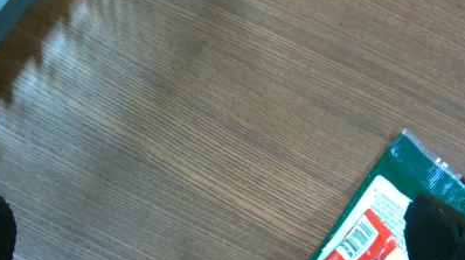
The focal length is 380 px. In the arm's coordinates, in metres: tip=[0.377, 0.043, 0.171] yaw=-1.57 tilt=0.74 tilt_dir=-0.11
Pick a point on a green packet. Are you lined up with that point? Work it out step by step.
Green packet: pixel (410, 171)
Where the gripper would land if it went straight down: (182, 201)
Error right in the image ≈ 0.175 m
Error up in the image ≈ 0.024 m
Image right, in the arm's axes = (cos(yaw), sin(yaw)) = (cos(-1.57), sin(-1.57)) = (0.001, -1.000)
Image up, in the arm's axes = (-sin(yaw), cos(yaw)) = (1.000, 0.001)
Move = error right * image right + error up * image up = 0.175 * (0.001, -1.000) + 0.024 * (1.000, 0.001) = (0.024, -0.175) m
New position = tip + move = (0.377, 0.043) + (0.024, -0.175) = (0.401, -0.132) m
Length of the move = sqrt(0.024^2 + (-0.175)^2) = 0.177 m
Lined up (within 0.02 m)? 0.177 >= 0.02, so no
